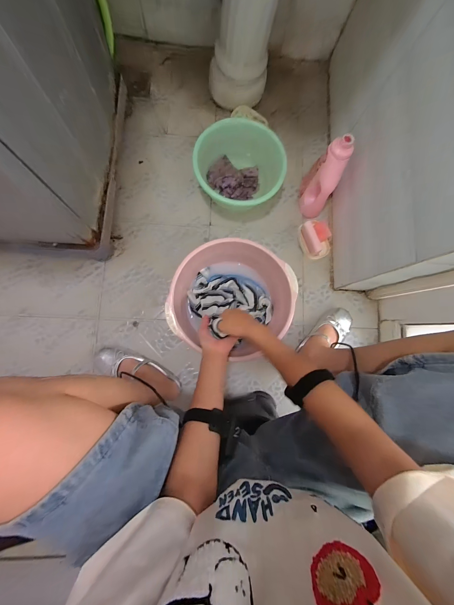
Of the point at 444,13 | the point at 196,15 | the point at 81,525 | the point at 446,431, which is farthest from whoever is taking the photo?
the point at 196,15

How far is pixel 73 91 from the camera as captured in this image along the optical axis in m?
0.462

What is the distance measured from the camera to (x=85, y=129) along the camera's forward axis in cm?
51.4

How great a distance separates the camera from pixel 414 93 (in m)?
0.464

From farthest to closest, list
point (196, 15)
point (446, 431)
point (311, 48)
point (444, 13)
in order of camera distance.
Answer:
point (311, 48), point (196, 15), point (444, 13), point (446, 431)

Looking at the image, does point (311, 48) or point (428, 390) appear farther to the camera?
point (311, 48)

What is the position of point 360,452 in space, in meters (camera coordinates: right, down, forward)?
(0.159, 0.179, 0.278)

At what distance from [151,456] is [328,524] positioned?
205 mm

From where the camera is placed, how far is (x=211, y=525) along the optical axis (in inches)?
9.48

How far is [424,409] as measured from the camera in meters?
0.298

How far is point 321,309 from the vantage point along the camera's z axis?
0.738 m

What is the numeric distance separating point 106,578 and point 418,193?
69.9 centimetres

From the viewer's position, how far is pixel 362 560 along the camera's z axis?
0.188 m

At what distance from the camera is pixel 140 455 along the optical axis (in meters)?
0.279

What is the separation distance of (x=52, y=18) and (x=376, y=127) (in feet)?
2.238

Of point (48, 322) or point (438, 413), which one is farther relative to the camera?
point (48, 322)

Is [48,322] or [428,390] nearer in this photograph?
[428,390]

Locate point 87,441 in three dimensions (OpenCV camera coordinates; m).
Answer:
(-0.169, 0.168, 0.282)

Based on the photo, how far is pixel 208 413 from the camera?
0.407 metres

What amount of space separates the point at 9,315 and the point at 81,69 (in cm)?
62.6

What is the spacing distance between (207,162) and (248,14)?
1.068 feet

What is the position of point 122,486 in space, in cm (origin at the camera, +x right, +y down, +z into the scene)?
(-12.0, 21.0, 26.6)

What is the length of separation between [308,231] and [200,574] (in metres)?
0.732
